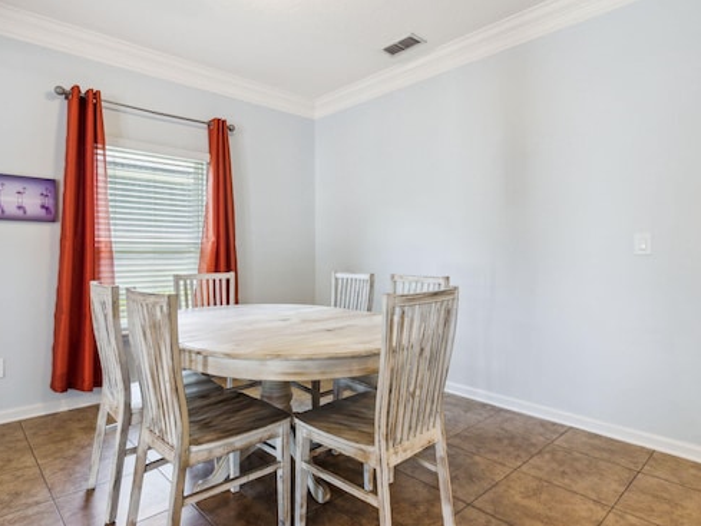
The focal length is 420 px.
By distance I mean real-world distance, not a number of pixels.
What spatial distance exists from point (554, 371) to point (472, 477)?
3.30 ft

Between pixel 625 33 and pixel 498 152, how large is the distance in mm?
927

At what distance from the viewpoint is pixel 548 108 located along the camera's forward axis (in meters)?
2.64

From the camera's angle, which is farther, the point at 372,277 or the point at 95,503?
the point at 372,277

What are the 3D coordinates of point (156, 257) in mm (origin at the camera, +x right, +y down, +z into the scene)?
(-1519, -47, 3365)

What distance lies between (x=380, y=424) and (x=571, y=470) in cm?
128

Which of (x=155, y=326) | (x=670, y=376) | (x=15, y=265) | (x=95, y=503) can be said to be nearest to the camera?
(x=155, y=326)

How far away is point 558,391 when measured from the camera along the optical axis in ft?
8.68

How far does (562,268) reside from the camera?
260cm

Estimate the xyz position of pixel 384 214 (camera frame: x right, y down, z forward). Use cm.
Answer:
(30, -42, 366)

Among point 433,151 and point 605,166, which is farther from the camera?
point 433,151

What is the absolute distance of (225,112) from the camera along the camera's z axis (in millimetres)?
3682

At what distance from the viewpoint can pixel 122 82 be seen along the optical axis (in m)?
3.13

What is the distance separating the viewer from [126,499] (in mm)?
1912

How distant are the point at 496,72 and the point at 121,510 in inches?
128

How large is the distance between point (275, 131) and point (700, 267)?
3.38 metres

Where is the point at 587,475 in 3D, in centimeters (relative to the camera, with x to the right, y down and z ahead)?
(115, 103, 204)

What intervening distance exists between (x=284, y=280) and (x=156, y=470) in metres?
2.20

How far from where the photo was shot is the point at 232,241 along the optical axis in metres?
3.58

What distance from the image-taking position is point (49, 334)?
2876 millimetres

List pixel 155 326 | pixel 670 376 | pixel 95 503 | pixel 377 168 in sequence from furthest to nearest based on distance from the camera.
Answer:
pixel 377 168, pixel 670 376, pixel 95 503, pixel 155 326

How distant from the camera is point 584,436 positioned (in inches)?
96.2

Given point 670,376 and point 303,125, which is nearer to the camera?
point 670,376
